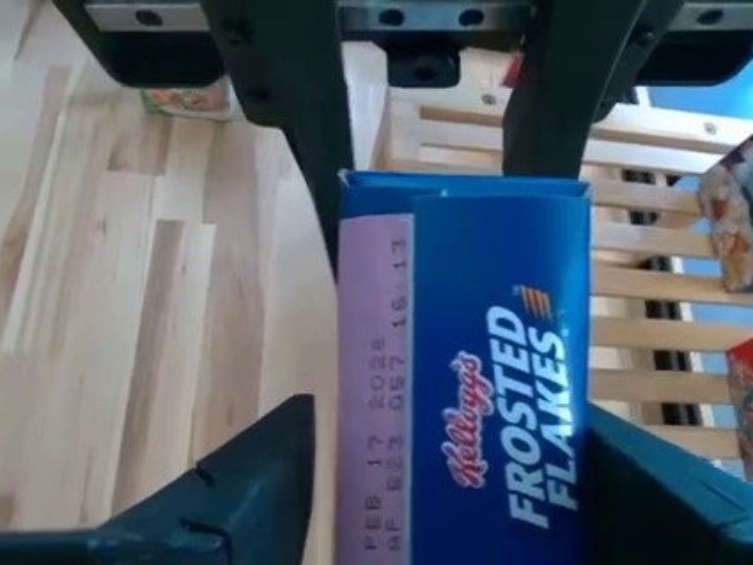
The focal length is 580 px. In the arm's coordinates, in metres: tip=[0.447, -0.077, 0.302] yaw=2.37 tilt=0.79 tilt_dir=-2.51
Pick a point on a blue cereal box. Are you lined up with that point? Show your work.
Blue cereal box: pixel (463, 247)
Spot straight below the gripper: (440, 415)
Gap right in the picture ≈ -0.005 m (as if seen from straight overhead; perspective puts the point's pixel right of the landing spot)
Gap up in the picture ≈ 0.018 m
Picture right, in the arm's axes = (cos(yaw), sin(yaw)) = (cos(2.37), sin(2.37)) = (-0.717, 0.697)
Picture up, in the arm's axes = (-sin(yaw), cos(yaw)) = (-0.697, -0.717)
Move = gap right × picture right + gap up × picture up = -0.005 × (-0.717, 0.697) + 0.018 × (-0.697, -0.717) = (-0.009, -0.016) m
Target = tip + move = (0.447, -0.077) + (-0.009, -0.016) = (0.438, -0.093) m
Length of the move = √((-0.009)² + (-0.016)²) = 0.018 m
Lined up (within 0.02 m)? 0.018 < 0.02, so yes
